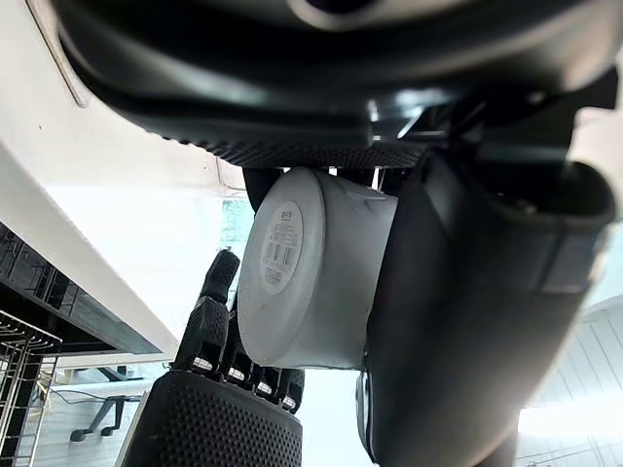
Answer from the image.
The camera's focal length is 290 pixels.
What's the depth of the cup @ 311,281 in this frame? 77 millimetres.
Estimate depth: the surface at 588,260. 42 millimetres.
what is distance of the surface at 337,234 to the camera 79 millimetres.
